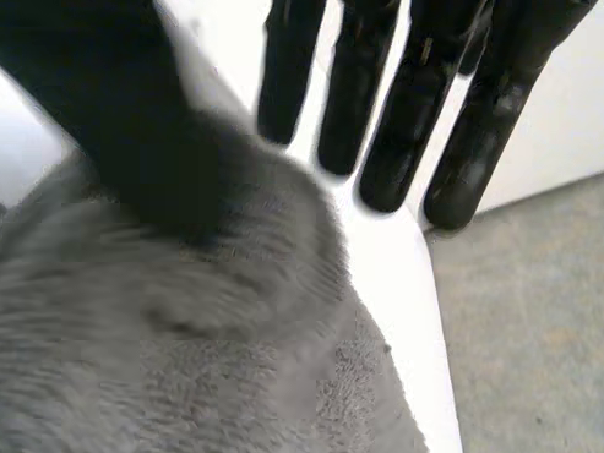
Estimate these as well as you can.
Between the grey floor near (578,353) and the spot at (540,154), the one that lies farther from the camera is the spot at (540,154).
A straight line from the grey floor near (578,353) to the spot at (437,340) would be 18 centimeters long.
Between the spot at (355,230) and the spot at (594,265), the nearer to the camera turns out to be the spot at (355,230).
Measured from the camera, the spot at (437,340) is 70 centimeters away.
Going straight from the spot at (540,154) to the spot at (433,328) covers 32 centimeters.
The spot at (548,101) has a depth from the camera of 68 centimeters.
